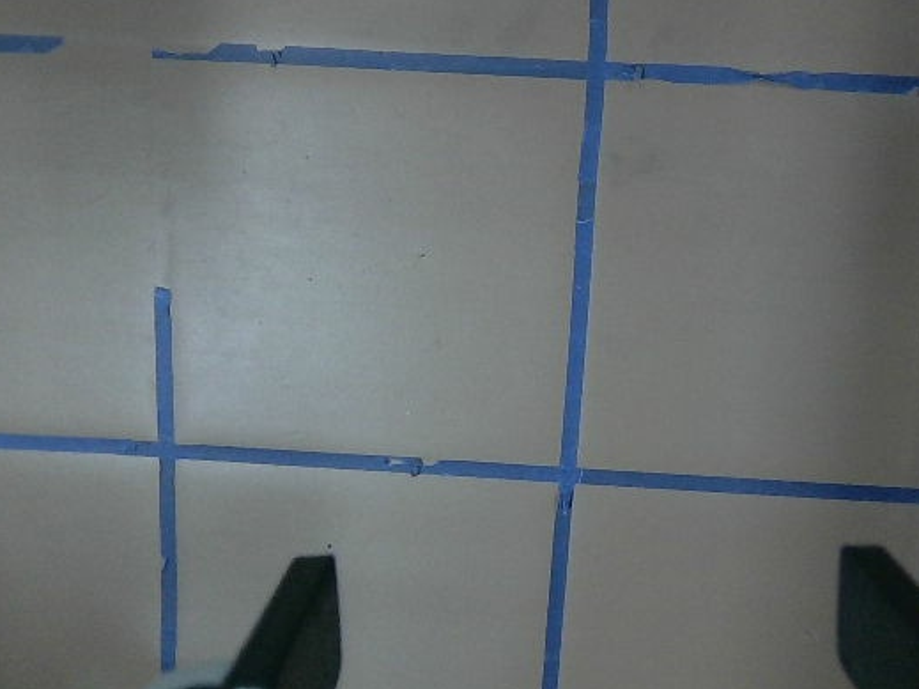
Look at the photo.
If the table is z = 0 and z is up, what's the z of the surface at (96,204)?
0.0 centimetres
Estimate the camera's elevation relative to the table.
47.4 centimetres
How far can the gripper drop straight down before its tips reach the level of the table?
32.6 centimetres
